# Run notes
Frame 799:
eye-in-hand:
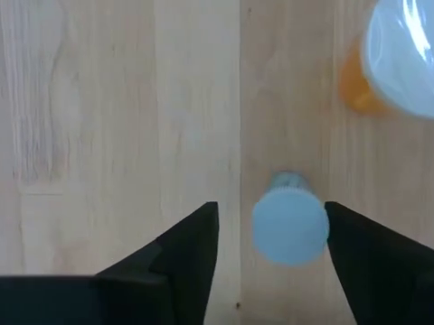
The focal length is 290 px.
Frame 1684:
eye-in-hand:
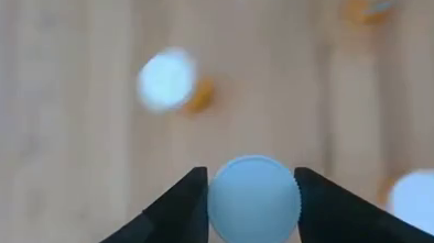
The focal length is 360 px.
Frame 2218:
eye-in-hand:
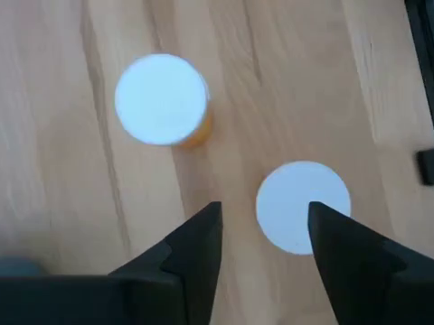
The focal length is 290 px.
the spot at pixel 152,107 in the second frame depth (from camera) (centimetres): 36
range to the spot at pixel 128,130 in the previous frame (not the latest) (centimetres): 36
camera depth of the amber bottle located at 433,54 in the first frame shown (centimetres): 7
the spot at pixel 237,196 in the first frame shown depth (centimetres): 16
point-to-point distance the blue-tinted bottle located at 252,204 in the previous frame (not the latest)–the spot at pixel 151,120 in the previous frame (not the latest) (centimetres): 27
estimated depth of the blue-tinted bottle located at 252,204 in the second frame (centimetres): 10
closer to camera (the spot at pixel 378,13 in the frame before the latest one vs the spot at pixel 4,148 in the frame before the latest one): spot at pixel 378,13 in the frame before the latest one
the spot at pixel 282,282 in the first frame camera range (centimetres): 16
